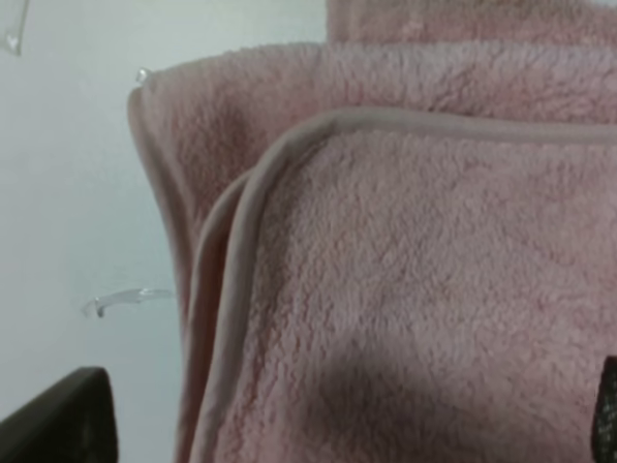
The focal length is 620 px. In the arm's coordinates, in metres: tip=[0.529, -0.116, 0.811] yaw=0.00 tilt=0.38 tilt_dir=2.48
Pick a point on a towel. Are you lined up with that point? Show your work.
Towel: at (413, 289)
Spot straight below the gripper: (402, 338)
Gap right in the picture ≈ 0.002 m
Gap up in the picture ≈ 0.013 m
Picture right, in the arm's axes = (cos(yaw), sin(yaw)) = (cos(0.00), sin(0.00)) = (1.000, 0.000)
Picture up, in the arm's axes = (-sin(yaw), cos(yaw)) = (0.000, 1.000)
Move = gap right * picture right + gap up * picture up = 0.002 * (1.000, 0.000) + 0.013 * (0.000, 1.000) = (0.002, 0.013) m
New position = tip + move = (0.529, -0.116) + (0.002, 0.013) = (0.531, -0.103) m
Distance to move = sqrt(0.002^2 + 0.013^2) = 0.013 m
Lined up (within 0.02 m)? 0.013 < 0.02, so yes
